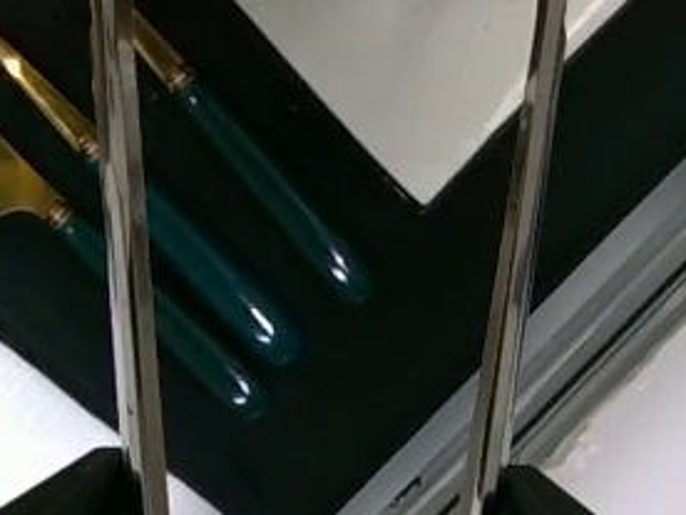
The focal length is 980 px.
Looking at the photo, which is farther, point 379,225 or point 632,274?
point 632,274

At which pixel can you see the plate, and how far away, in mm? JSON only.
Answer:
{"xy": [398, 60], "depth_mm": 282}

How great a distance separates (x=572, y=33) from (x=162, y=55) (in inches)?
4.75

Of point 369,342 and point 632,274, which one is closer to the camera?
point 369,342

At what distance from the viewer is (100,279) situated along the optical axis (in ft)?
0.902

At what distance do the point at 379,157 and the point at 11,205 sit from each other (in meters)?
0.102

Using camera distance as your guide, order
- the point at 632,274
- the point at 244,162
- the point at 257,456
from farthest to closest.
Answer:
the point at 632,274 > the point at 257,456 > the point at 244,162

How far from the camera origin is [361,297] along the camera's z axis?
29.7 cm

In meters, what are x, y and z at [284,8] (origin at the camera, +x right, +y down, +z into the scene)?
(-0.015, -0.066, 0.269)

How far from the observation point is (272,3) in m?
0.268

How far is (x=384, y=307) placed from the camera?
11.92 inches

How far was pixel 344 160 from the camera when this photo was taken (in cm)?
28.6

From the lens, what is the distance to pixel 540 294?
12.66 inches

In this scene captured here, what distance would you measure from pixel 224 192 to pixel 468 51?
81mm

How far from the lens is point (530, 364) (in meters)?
0.335

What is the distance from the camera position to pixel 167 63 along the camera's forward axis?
0.267m

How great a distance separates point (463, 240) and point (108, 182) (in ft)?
0.357

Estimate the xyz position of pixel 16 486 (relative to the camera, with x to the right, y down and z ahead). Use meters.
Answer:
(-0.097, 0.068, 0.285)
